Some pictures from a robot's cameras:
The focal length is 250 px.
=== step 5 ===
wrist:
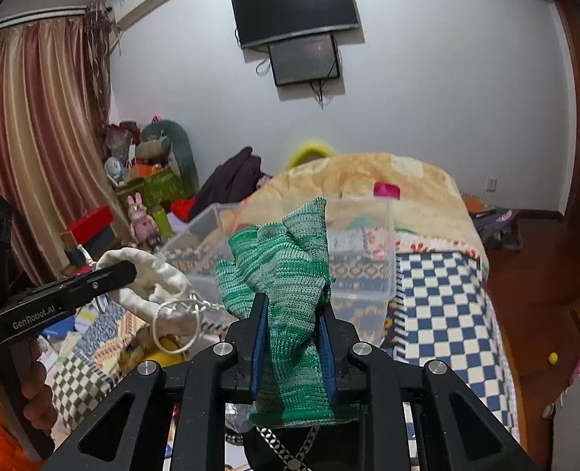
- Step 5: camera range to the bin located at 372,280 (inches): 10.6
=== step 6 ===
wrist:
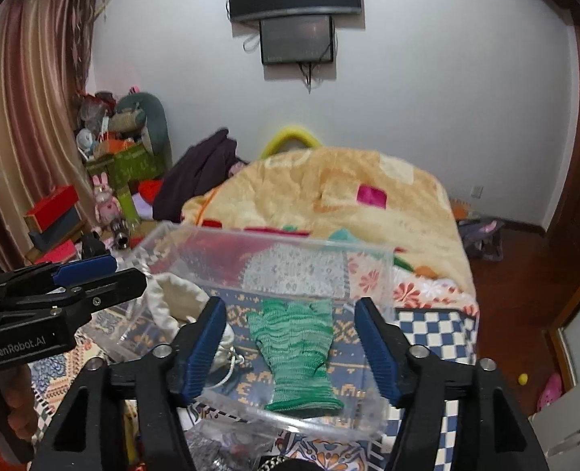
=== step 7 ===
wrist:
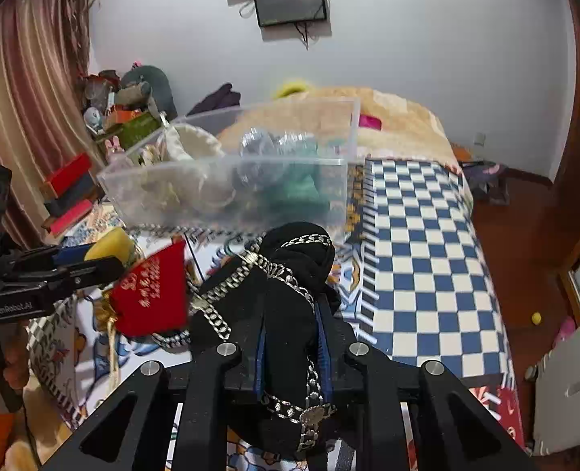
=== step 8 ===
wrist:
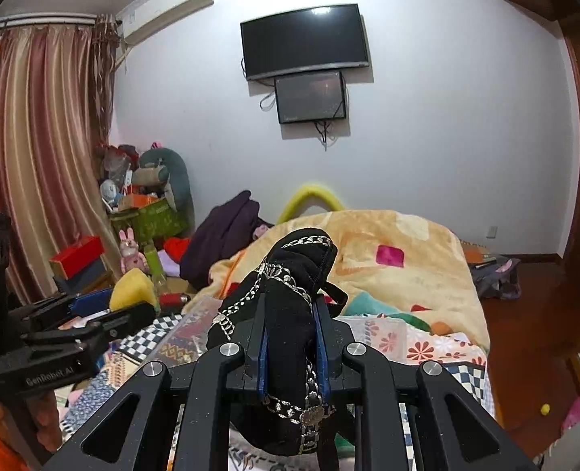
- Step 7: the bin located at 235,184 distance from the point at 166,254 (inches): 3.0
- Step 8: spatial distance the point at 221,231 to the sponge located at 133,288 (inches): 30.7
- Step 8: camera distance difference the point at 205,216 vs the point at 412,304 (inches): 52.5
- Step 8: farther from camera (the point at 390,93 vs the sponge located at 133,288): point at 390,93
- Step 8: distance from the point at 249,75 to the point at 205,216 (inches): 42.5
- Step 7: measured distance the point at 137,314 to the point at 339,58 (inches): 62.3
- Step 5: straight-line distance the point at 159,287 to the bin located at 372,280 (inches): 8.6
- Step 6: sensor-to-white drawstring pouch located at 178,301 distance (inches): 7.3
